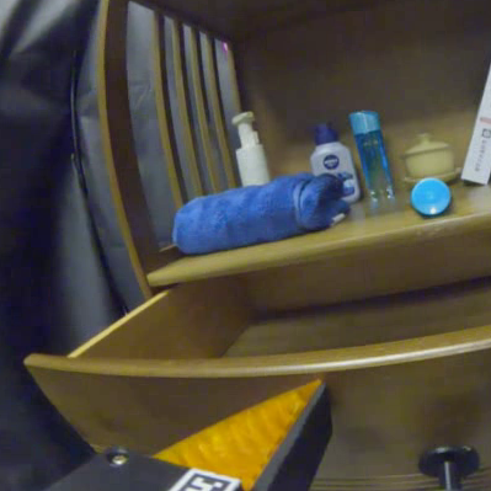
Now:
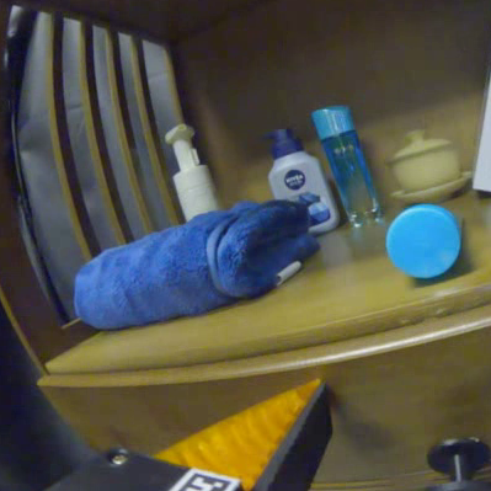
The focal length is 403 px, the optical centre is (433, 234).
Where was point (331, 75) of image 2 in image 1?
[362, 82]
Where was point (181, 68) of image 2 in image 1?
[241, 63]
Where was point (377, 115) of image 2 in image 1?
[396, 119]
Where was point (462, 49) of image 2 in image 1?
[465, 73]
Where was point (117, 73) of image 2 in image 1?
[199, 63]
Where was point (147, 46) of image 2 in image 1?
[217, 43]
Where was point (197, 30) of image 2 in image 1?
[257, 34]
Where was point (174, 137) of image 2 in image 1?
[240, 120]
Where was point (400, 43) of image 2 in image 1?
[419, 65]
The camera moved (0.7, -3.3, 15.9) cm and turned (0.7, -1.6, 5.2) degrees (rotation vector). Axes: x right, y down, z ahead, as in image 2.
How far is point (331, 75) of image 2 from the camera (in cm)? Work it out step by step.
Match in image 1: (362, 82)
Lens distortion: too large to triangulate
Depth by eye ≈ 45.6 cm
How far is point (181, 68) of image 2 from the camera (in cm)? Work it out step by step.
Match in image 1: (241, 63)
Lens distortion: too large to triangulate
Depth by eye ≈ 43.7 cm
